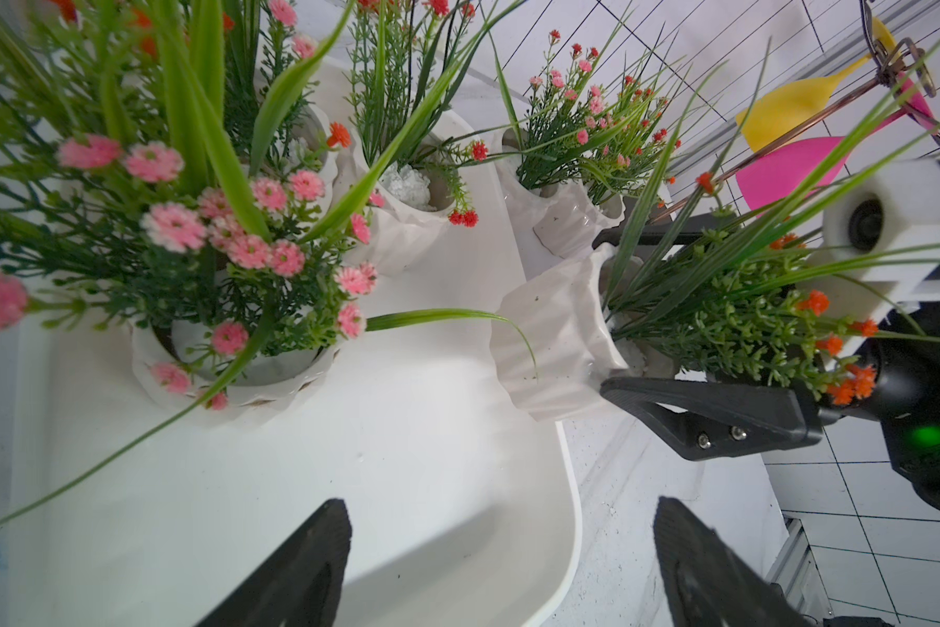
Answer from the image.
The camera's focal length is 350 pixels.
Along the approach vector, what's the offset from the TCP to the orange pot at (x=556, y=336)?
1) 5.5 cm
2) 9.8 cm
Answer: 2
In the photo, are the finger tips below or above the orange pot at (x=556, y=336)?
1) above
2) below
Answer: 2
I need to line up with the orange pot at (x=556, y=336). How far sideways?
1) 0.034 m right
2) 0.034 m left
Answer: 1
